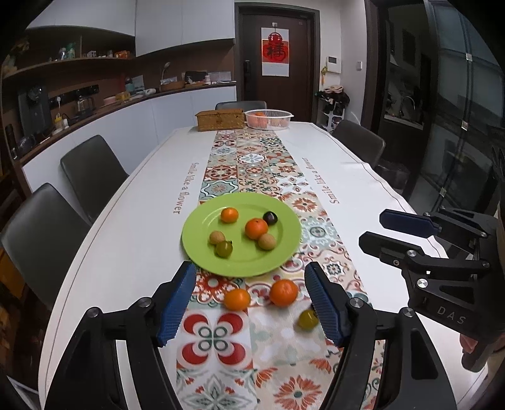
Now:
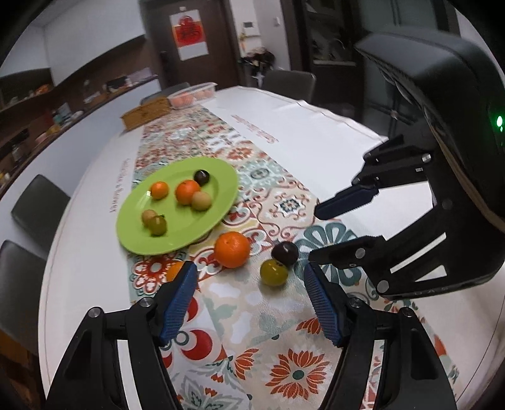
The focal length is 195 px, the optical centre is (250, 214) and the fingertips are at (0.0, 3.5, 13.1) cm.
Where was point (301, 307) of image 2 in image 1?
[318, 350]
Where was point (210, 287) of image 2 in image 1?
[256, 314]
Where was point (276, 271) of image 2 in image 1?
[311, 320]
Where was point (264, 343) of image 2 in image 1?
[283, 366]
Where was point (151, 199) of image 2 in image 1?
[218, 219]
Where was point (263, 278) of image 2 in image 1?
[300, 321]
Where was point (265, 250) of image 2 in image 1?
[305, 299]
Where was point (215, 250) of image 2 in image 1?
[271, 290]
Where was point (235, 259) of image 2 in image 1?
[285, 302]
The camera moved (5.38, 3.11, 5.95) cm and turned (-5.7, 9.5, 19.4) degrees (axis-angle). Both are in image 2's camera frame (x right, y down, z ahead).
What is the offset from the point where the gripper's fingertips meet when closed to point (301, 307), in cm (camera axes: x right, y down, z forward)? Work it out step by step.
In image 1: (318, 350)
Lens distortion: too large to triangulate
Depth by eye ≈ 17.0 cm
Right of the camera ≈ 5.1 cm
Down from the camera ≈ 9.2 cm
Offset = (right, down, depth) − fingertips = (5.1, 9.2, 17.0) − (0.0, 3.5, 13.1) = (5.1, 5.7, 3.9) cm
Between the fingers? no
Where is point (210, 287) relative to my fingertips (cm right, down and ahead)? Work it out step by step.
In image 1: (256, 314)
Lens distortion: too large to triangulate
Depth by eye ≈ 20.0 cm
Right of the camera ≈ -4.4 cm
Down from the camera ≈ 8.0 cm
Offset = (right, down, depth) − fingertips = (-4.4, 8.0, 20.0) − (0.0, 3.5, 13.1) = (-4.4, 4.5, 6.9) cm
Between the fingers? no
